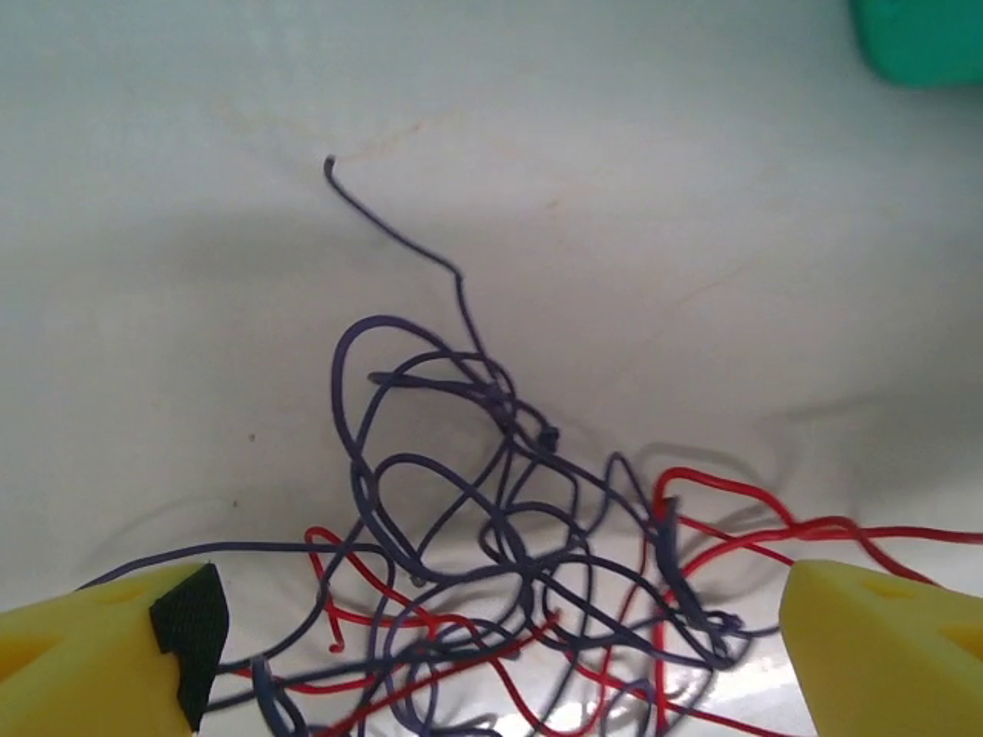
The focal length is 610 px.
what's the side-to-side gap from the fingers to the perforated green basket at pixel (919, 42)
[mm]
Right: 119 millimetres.
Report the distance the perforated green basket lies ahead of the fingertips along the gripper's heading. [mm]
125 millimetres.
